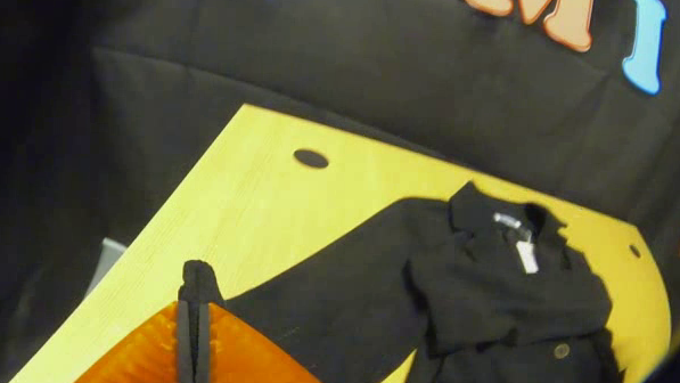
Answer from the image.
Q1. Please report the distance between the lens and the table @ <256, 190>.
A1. 15.5 in

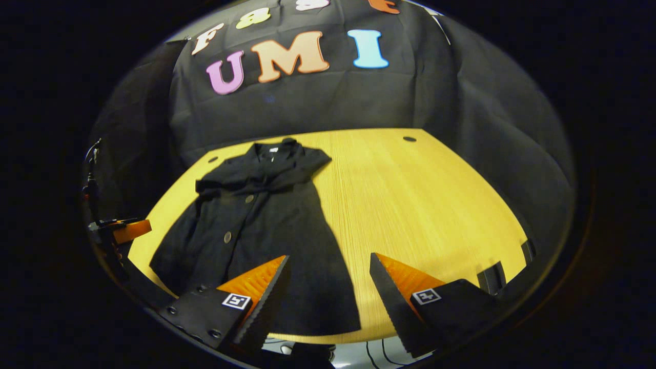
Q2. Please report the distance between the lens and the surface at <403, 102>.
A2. 23.9 in

